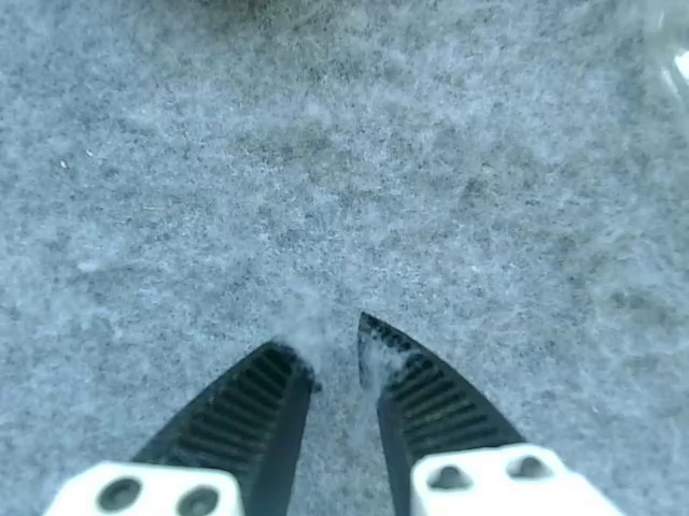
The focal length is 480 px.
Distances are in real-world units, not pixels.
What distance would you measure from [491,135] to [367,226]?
0.040 metres

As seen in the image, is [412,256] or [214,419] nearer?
[214,419]

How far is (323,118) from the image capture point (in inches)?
5.25

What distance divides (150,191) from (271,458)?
0.084 m

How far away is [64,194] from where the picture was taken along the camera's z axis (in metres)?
0.141

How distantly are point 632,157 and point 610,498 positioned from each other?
8.6cm

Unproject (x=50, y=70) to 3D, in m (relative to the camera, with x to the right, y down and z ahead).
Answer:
(-0.086, -0.055, 0.143)

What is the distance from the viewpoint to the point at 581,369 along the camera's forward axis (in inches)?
4.88

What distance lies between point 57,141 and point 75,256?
0.112 ft

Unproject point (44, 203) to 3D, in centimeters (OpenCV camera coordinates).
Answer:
(-8.7, -1.5, 14.2)

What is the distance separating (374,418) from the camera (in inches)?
5.10

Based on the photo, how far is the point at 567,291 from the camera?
125 millimetres

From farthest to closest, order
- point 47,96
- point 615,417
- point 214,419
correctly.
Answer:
point 47,96, point 615,417, point 214,419

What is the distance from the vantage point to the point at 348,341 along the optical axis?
5.16 inches

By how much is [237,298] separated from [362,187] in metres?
0.046

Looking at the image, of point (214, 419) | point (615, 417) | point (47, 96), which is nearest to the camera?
point (214, 419)

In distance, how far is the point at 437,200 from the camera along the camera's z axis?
129 millimetres

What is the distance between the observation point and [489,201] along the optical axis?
12.8 cm

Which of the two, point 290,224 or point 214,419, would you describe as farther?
point 290,224

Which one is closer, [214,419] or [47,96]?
[214,419]

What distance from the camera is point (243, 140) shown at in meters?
0.136

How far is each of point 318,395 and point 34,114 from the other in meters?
0.116

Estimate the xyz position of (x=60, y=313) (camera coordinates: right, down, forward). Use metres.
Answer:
(-0.082, 0.016, 0.141)
